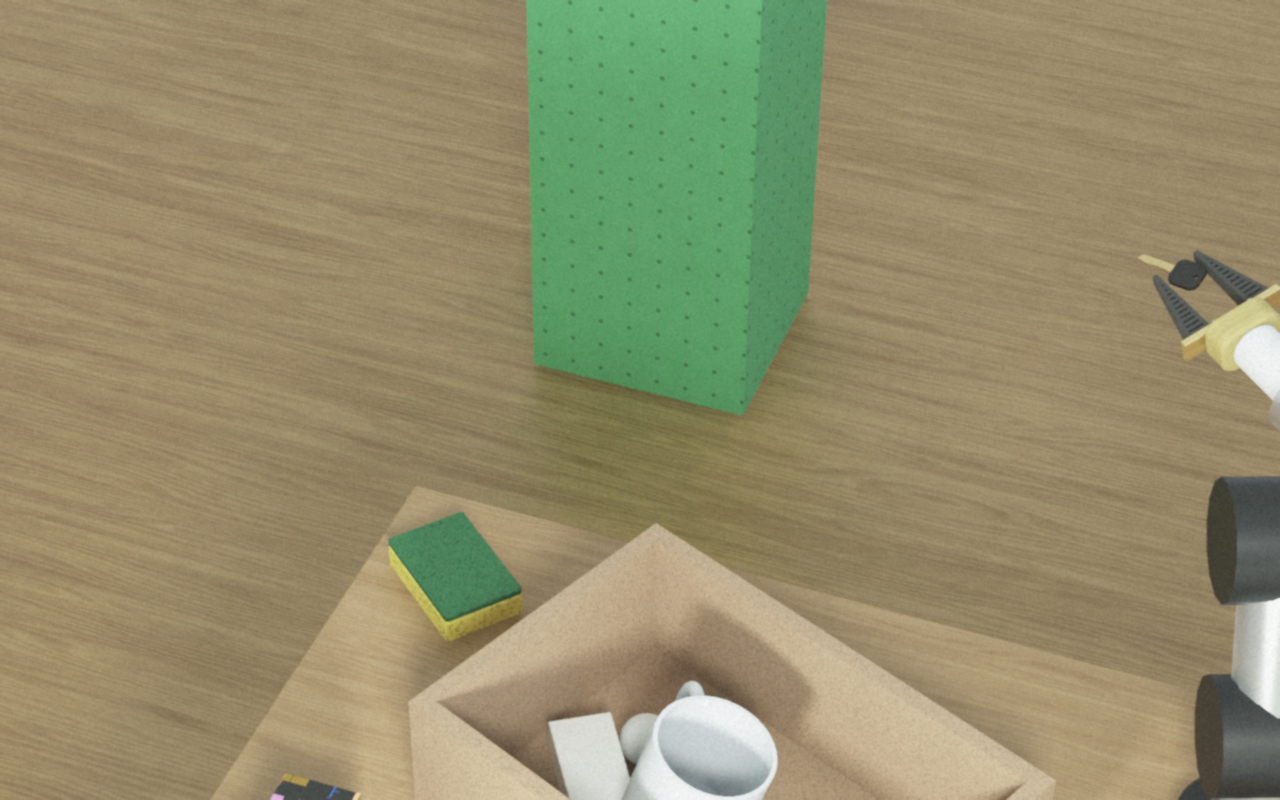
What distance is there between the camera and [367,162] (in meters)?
3.877

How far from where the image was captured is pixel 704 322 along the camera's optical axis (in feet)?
11.074

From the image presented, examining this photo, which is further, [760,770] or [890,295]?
[890,295]

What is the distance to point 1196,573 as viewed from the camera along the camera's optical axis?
323.9 cm

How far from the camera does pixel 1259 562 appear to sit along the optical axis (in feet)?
5.917

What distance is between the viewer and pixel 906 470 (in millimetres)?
3377

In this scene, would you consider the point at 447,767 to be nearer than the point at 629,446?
Yes

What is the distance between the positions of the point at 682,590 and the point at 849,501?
4.252ft

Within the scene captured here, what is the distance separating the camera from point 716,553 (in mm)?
3258

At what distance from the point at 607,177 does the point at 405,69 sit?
2.852 feet

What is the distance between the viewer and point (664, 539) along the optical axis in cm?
204.9

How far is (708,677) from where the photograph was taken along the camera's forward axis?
82.24 inches

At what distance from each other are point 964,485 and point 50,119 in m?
1.502

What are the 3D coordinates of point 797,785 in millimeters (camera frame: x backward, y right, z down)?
(-2015, 118, 290)

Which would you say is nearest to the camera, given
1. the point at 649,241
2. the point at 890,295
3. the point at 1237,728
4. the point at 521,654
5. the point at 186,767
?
the point at 1237,728

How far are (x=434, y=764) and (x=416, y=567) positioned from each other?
25.6 cm

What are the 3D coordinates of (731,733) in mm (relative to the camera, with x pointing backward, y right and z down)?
(-1937, 66, 241)
